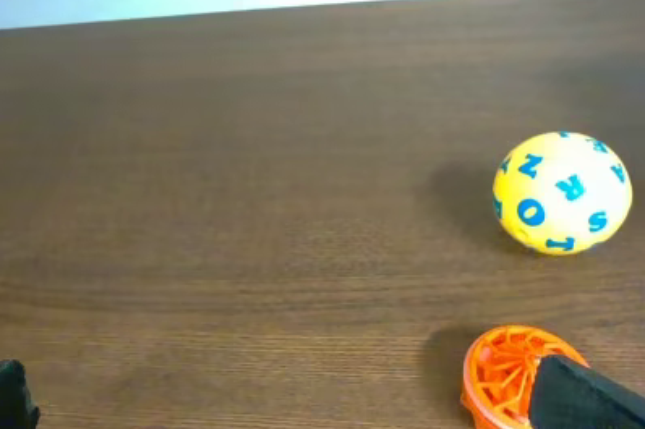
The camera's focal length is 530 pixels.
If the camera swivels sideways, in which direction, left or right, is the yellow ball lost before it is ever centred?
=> left
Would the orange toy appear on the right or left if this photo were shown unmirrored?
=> right
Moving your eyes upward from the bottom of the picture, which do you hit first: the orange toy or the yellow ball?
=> the orange toy
